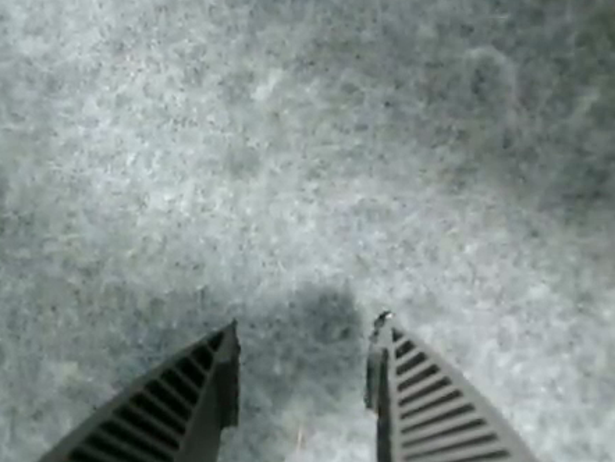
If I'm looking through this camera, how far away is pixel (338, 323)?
Roughly 13.1 centimeters.
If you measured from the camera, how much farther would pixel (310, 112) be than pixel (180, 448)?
Roughly 4.5 centimeters.
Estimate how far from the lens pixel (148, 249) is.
Roughly 13.6 centimeters.
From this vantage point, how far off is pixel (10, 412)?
Roughly 13.7 centimeters.
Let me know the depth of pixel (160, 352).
Roughly 13.4 centimeters.
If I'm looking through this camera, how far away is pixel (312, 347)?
Roughly 13.1 centimeters.
